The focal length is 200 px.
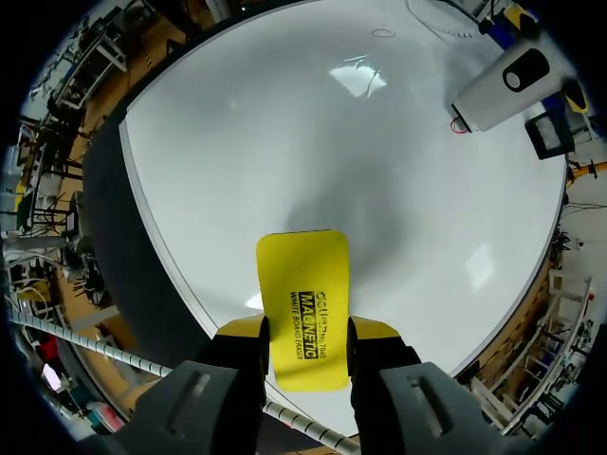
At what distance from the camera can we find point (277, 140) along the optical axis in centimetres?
16.2

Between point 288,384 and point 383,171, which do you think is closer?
point 288,384

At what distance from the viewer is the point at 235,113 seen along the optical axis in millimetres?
162

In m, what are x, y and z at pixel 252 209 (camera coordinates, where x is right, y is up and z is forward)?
(-0.047, 0.019, 0.163)

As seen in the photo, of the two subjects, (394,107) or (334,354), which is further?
(394,107)

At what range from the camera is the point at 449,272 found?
15.8cm

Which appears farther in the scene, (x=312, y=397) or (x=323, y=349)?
(x=312, y=397)

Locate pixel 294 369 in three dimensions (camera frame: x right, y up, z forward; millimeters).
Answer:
(-8, -78, 94)

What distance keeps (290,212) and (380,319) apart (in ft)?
0.410

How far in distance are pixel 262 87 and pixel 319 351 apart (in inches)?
8.98

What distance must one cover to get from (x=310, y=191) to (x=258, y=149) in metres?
0.061

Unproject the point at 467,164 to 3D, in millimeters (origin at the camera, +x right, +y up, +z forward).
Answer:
(171, 73, 156)

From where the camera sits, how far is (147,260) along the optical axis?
16.7cm

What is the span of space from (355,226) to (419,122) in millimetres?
129

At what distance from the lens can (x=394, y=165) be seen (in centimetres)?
15.9

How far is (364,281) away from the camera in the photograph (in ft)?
0.528

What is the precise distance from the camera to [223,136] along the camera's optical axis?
163 millimetres

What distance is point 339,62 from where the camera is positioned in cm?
15.9

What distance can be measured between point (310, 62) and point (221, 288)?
25.0cm

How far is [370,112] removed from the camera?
15.9cm
